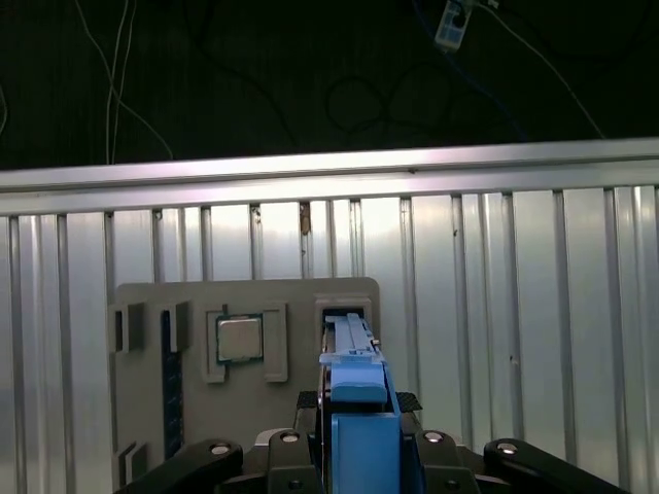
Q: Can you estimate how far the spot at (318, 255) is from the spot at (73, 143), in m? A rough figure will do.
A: ~1.19 m
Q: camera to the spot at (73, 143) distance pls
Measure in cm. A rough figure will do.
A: ~119 cm
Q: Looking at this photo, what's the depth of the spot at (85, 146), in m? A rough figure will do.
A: ~1.19 m
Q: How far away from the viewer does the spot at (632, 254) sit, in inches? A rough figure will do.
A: ~13 in
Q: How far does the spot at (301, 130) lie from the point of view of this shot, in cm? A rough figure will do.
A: ~116 cm
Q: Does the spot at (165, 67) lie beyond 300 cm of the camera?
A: no
